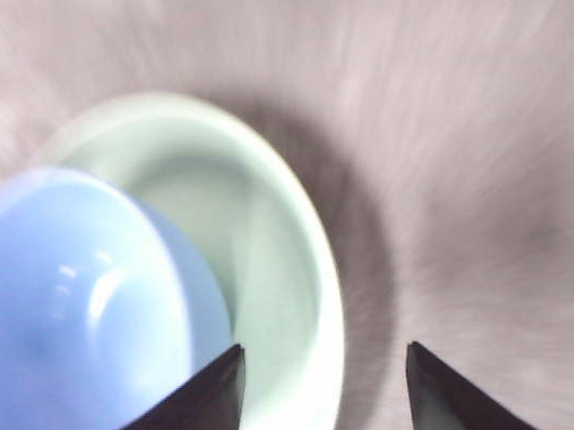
Measure the sideways offset of the bowl @ (66, 331) from the jaws. Report lengths in mm. Reply in plain English.
The side-to-side move that centers the gripper on the bowl @ (66, 331) is 123 millimeters to the left.
Please check if the fingers are aligned to the plate @ (261, 254) within 40 millimeters.
yes
After a 120 millimeters push forward along its pointing axis, is the end effector still shy of the plate @ (261, 254)?
no
Give me the depth of the bowl @ (66, 331). Report lengths in mm. Reply in plain English.
The estimated depth of the bowl @ (66, 331) from the camera is 234 millimeters.
